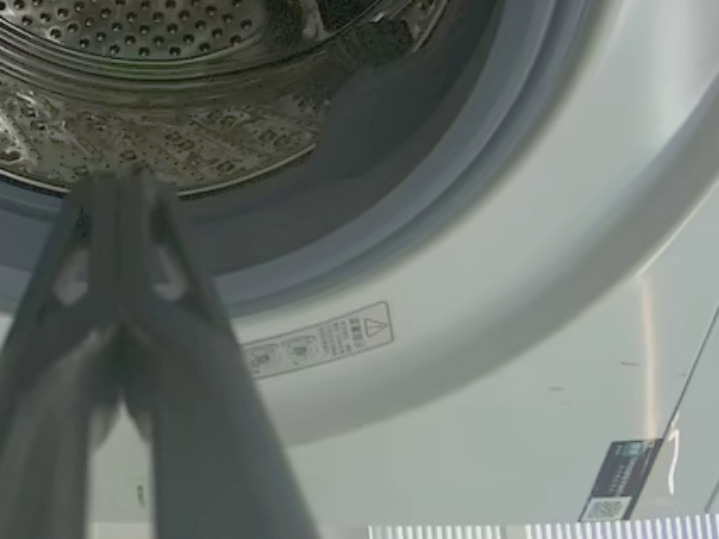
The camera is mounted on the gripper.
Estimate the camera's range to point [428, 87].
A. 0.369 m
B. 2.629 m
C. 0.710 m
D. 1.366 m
A. 0.369 m
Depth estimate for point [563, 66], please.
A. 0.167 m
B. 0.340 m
B. 0.340 m
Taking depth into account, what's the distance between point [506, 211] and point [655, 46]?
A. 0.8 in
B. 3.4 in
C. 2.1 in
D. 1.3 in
B. 3.4 in
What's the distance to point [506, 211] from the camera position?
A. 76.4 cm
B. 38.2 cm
B. 38.2 cm
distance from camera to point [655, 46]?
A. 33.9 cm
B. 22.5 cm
A. 33.9 cm
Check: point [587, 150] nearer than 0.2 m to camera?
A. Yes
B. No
B. No
